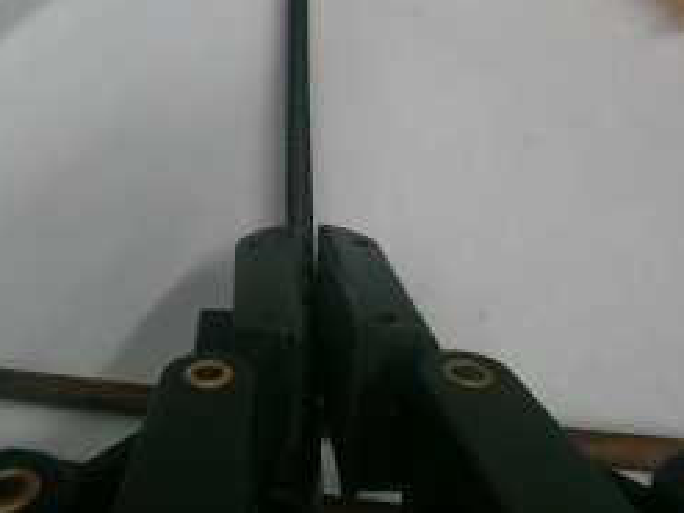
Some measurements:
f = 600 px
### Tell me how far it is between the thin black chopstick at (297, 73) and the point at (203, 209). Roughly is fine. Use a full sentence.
The segment joining the thin black chopstick at (297, 73) and the point at (203, 209) has a length of 39 mm.

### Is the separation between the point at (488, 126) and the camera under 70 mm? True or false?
False

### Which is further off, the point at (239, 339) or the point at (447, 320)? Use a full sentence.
Between the point at (239, 339) and the point at (447, 320), the greater distance from the camera belongs to the point at (447, 320).

